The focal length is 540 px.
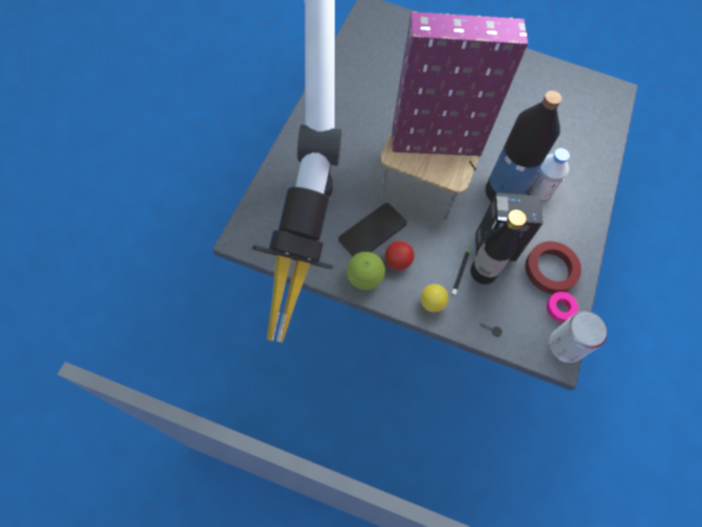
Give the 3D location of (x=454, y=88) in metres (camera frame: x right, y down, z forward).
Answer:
(0.183, -0.308, 0.951)

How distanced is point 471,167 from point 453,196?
0.068 metres

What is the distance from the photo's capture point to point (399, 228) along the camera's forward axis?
1187mm

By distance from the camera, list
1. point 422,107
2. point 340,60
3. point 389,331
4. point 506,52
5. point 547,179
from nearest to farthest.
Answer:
point 506,52 < point 422,107 < point 547,179 < point 340,60 < point 389,331

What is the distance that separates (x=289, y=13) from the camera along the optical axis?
7.699ft

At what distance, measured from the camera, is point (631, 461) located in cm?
160.2

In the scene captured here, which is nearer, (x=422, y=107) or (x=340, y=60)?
(x=422, y=107)

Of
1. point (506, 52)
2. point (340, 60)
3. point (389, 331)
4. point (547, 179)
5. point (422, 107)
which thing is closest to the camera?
point (506, 52)

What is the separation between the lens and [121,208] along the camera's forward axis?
6.251 feet

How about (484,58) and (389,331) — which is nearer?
(484,58)

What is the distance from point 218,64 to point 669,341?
1.957 m

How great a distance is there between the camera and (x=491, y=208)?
107.4 cm

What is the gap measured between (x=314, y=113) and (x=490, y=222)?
0.473 meters

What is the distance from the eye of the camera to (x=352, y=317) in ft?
5.797

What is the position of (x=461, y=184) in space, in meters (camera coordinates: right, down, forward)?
(0.224, -0.160, 1.094)

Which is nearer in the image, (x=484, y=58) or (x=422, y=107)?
(x=484, y=58)

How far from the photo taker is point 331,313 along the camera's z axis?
1.771 m

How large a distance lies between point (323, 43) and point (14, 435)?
1460 mm

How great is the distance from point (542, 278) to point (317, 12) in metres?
0.702

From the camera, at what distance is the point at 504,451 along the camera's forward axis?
5.261ft

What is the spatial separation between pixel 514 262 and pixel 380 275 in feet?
1.016

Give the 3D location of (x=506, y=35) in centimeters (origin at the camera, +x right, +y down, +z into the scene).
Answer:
(24.9, -36.7, 86.4)

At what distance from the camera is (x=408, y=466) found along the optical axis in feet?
5.172
